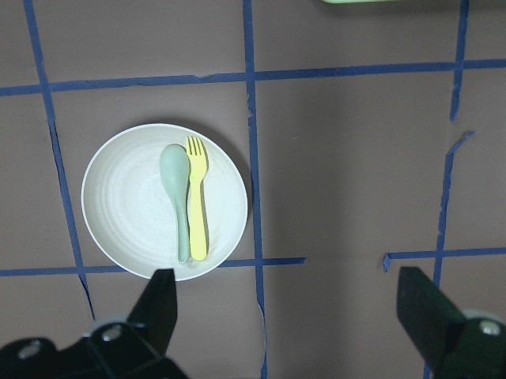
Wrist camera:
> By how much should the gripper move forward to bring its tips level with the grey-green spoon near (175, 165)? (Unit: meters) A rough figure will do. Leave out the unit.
0.29
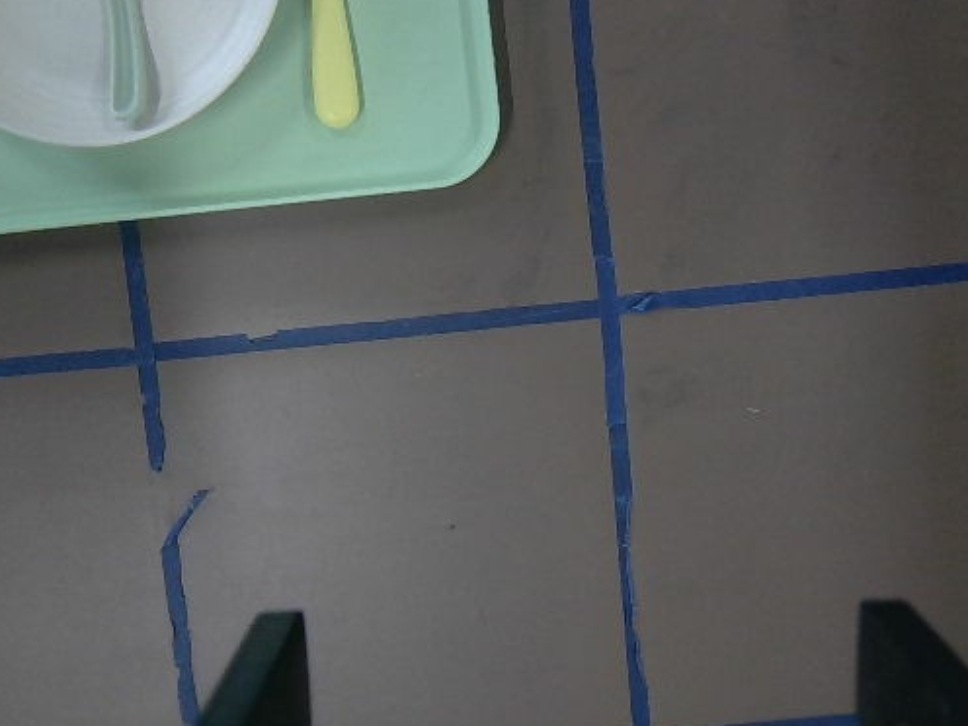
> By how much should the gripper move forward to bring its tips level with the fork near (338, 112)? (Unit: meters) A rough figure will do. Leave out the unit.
0.31
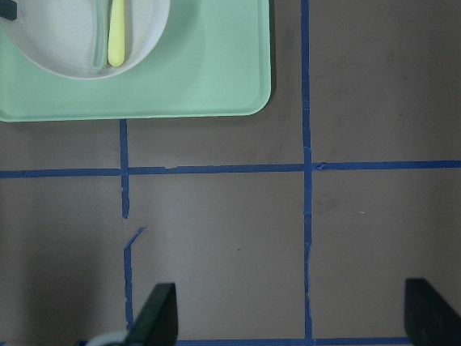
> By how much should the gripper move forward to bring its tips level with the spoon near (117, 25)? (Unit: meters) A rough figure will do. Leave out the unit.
0.33
